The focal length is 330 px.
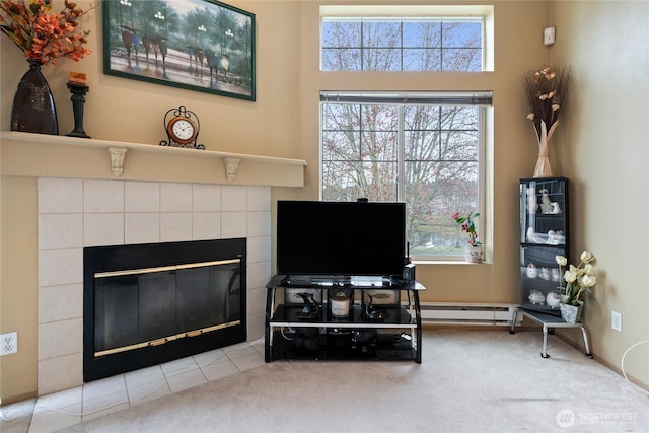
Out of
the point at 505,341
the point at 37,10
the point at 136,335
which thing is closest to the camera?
the point at 37,10

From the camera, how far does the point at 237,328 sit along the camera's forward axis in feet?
8.79

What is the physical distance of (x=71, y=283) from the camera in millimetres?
2039

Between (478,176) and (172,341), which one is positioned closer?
(172,341)

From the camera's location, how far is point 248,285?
8.95ft

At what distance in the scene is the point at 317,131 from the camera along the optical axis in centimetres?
292

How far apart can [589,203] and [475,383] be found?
158cm

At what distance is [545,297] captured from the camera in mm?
2684

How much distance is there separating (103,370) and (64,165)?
4.31 feet

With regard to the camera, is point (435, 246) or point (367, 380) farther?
point (435, 246)

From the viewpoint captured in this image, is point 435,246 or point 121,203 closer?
point 121,203

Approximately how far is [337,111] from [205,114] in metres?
1.18

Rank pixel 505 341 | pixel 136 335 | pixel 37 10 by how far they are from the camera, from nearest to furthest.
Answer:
pixel 37 10, pixel 136 335, pixel 505 341

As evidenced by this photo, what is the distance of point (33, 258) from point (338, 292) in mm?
1965

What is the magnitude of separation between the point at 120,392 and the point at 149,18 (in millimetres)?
2437

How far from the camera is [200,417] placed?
175 centimetres

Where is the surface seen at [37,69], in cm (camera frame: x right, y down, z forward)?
(-161, -82, 185)

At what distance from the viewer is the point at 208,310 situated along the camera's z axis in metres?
2.56

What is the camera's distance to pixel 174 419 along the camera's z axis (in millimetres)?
1735

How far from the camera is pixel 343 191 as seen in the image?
3.08m

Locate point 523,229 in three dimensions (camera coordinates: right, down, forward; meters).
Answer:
(1.67, 0.11, 2.77)

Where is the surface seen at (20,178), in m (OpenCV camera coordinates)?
(-1.73, -0.21, 1.89)

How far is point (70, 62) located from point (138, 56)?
39 cm
